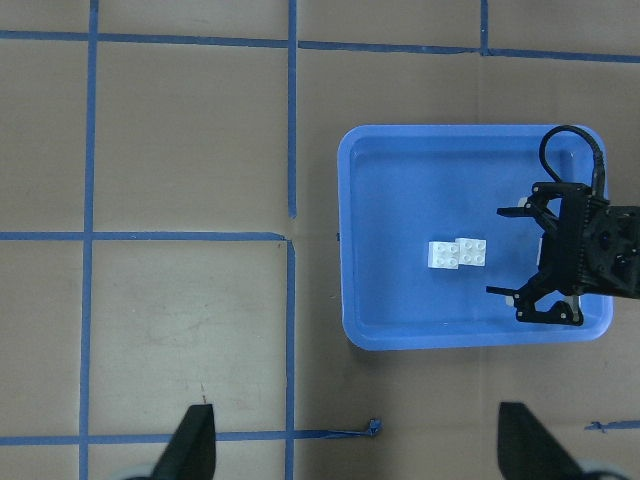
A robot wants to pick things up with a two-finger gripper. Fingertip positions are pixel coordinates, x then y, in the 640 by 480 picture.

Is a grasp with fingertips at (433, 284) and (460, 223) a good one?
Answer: Yes

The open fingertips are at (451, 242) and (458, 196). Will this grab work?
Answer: No

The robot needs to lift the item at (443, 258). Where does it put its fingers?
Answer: [[453, 231], [453, 276]]

